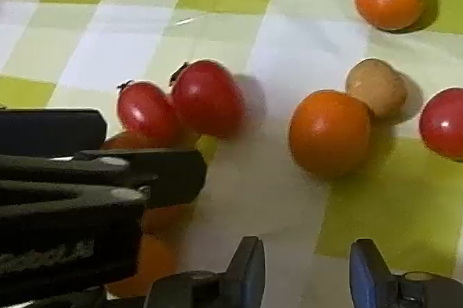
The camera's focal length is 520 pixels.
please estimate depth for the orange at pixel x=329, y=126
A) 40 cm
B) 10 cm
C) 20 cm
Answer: C
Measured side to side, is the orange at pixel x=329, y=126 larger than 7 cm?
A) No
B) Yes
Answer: A
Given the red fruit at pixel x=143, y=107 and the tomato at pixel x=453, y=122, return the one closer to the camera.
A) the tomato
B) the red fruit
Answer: A
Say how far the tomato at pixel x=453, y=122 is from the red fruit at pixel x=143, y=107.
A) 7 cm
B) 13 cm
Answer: B
